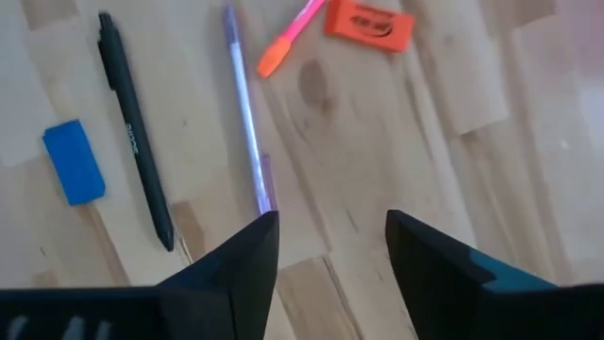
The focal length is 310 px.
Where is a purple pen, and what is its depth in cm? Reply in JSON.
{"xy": [247, 123], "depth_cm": 18.6}
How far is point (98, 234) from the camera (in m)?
0.194
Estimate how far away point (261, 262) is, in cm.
7.9
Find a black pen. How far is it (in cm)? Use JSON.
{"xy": [132, 123], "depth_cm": 18.2}
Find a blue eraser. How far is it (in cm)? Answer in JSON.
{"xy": [73, 161], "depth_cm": 18.5}
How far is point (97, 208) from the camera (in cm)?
19.2
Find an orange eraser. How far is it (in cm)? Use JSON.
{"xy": [371, 23], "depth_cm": 17.9}
